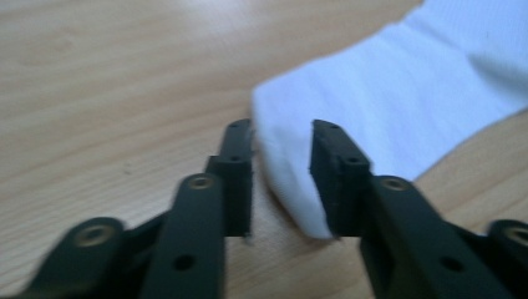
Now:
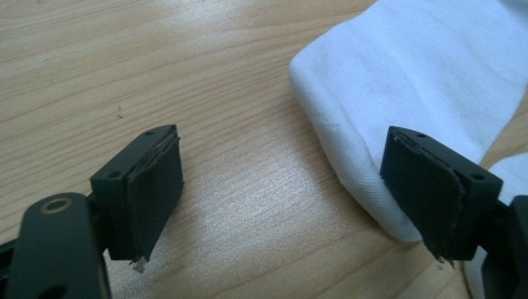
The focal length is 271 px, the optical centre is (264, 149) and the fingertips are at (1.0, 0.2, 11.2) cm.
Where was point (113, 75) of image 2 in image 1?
[123, 129]
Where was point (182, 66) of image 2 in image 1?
[185, 125]
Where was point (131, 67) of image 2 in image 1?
[139, 123]
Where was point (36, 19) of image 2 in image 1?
[56, 67]
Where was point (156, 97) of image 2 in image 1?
[160, 155]
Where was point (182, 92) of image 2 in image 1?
[184, 152]
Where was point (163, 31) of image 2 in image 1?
[170, 88]
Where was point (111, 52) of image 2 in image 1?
[121, 106]
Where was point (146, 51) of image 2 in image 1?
[153, 107]
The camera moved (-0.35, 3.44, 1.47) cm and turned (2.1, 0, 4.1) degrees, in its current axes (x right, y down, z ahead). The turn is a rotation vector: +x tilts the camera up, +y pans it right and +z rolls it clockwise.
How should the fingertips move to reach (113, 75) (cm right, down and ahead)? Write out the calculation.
Same point in image 1: (123, 129)
Lens distortion: small
With the camera's turn undone = (123, 129) rotated by (-2.1, 0, -4.1) degrees = (122, 149)
Parallax in y = 149 - 75 = 74 px
Pixels from centre = 149 - 149 = 0 px
Depth = (focal length * move down - pixels from centre * move ahead) / parallax = (271 * 3.44 - 0 * 1.47) / 74 = (932.24 - 0) / 74 = 932.24 / 74 = 12.6 cm
Right of the camera = (x - centre x) * depth / focal length = (113 - 264) * 12.6 / 271 = -7.0 cm
Down from the camera = (y - centre y) * depth / focal length = (75 - 149) * 12.6 / 271 = -3.4 cm
From the fingertips = (right, down, depth) - fingertips = (-7.0, -3.4, 12.6) - (1.0, 0.2, 11.2) = (-8.0, -3.6, 1.4) cm
Between the fingers? no
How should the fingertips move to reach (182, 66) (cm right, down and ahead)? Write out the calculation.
Same point in image 1: (185, 125)
Lens distortion: small
With the camera's turn undone = (185, 125) rotated by (-2.1, 0, -4.1) degrees = (184, 141)
Parallax in y = 141 - 66 = 75 px
Pixels from centre = 141 - 149 = -8 px
Depth = (focal length * move down - pixels from centre * move ahead) / parallax = (271 * 3.44 - (-8) * 1.47) / 75 = (932.24 - (-11.76)) / 75 = 944 / 75 = 12.6 cm
Right of the camera = (x - centre x) * depth / focal length = (182 - 264) * 12.6 / 271 = -3.8 cm
Down from the camera = (y - centre y) * depth / focal length = (66 - 149) * 12.6 / 271 = -3.9 cm
From the fingertips = (right, down, depth) - fingertips = (-3.8, -3.9, 12.6) - (1.0, 0.2, 11.2) = (-4.8, -4.1, 1.4) cm
Between the fingers? no
